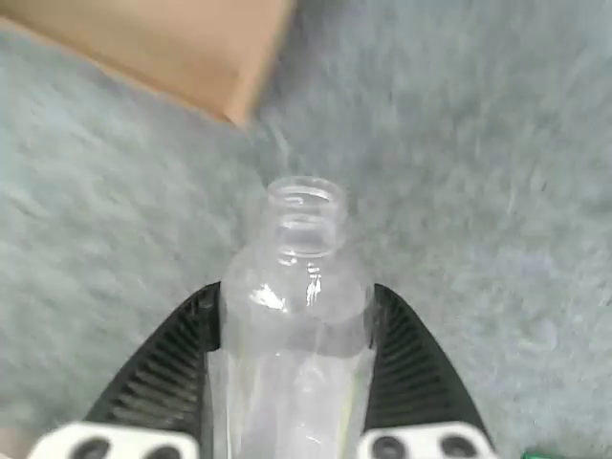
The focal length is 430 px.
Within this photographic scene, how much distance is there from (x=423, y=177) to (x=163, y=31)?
0.15m

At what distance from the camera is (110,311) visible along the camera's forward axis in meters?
0.23

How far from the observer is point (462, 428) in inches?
3.12

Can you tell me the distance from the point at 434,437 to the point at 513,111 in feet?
0.66

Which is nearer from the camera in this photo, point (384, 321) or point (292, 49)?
point (384, 321)

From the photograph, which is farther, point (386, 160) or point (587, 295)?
point (587, 295)

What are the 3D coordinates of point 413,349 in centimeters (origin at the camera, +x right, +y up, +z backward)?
(2.3, -2.8, -10.1)

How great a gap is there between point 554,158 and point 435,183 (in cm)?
6.9

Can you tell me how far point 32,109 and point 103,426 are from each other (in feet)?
0.59

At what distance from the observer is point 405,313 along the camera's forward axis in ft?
0.37

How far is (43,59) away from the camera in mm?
195

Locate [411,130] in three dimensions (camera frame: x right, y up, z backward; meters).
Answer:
(0.051, 0.053, -0.227)

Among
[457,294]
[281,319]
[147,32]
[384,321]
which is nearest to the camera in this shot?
[384,321]

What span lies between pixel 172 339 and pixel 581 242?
0.831ft

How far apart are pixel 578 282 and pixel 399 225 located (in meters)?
0.13

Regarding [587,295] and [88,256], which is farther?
[587,295]

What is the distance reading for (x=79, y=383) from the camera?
24.1 centimetres

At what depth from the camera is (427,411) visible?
3.32 inches

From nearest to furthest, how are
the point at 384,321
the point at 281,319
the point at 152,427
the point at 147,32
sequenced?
the point at 152,427, the point at 384,321, the point at 281,319, the point at 147,32

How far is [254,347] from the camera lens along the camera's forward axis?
0.14 metres

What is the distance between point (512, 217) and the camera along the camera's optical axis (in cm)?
25.2

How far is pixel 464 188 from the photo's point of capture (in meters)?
0.24

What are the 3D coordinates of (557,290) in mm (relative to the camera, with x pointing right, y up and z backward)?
(151, -37, -271)
